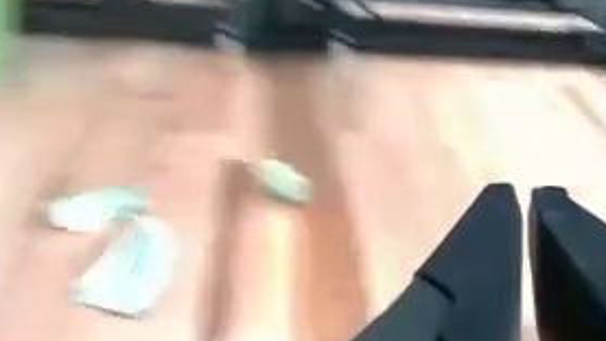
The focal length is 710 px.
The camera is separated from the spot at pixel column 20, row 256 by 443 millimeters.
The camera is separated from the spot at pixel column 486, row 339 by 61 millimeters.
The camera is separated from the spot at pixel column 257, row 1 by 708 millimeters.
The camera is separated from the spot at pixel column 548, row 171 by 541 millimeters.
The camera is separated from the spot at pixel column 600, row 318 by 65 millimeters.
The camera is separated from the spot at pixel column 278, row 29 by 718 millimeters.
